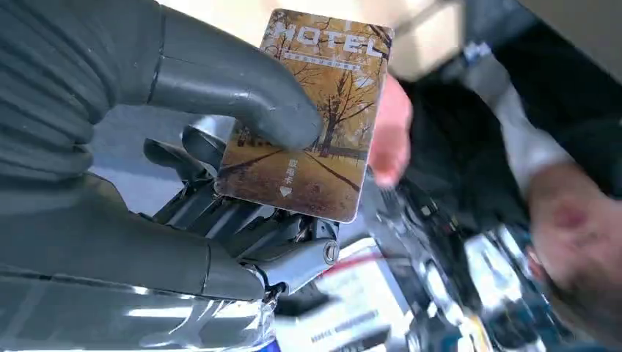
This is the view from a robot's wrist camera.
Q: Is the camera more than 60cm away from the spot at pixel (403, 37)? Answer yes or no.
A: No.
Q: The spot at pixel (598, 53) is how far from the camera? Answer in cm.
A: Maybe 24.4cm.
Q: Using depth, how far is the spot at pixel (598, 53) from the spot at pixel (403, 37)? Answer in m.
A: My estimate is 0.263m.
